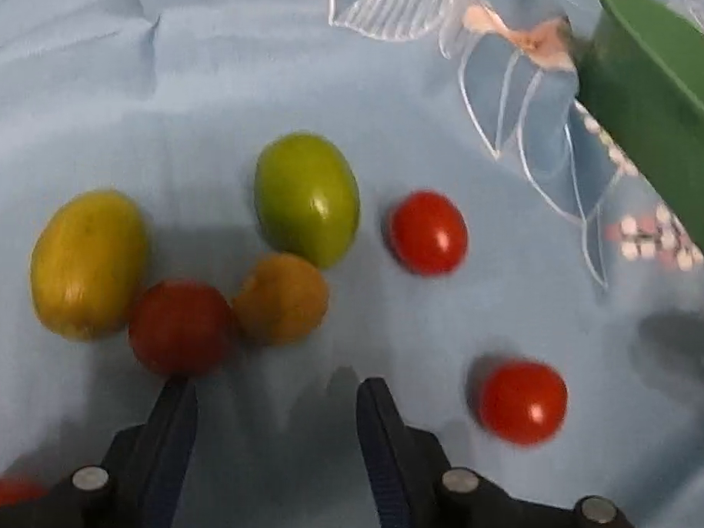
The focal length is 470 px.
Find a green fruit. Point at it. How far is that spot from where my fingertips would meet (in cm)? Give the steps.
Where the fingertips would meet: pixel (283, 394), depth ≈ 13.1 cm
Green fruit: pixel (305, 193), depth ≈ 13.9 cm
Ahead = object depth - fingertip depth = 13.9 - 13.1 = 0.8 cm
Right of the fingertips ≈ 0.7 cm
Down from the fingertips ≈ -5.8 cm
Total distance = √(ahead² + right² + down²) = √(0.8² + 0.7² + (-5.8)²) = 5.9 cm
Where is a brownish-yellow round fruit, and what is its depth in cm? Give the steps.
Position in the image: (280, 305)
Edges: (257, 343), (308, 262)
Span in pixels = √((308 - 257)² + (343 - 262)²) = 96 px
Actual span ≈ 2.6 cm
Depth = focal length × actual span / span in pixels = 470 × 2.6 / 96 = 12.7 cm
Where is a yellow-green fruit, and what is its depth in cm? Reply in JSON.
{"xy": [91, 252], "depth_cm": 11.7}
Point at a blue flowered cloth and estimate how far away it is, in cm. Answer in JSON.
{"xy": [66, 9], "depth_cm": 18.0}
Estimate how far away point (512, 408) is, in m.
0.119
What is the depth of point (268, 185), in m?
0.144
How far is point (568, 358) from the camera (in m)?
0.146
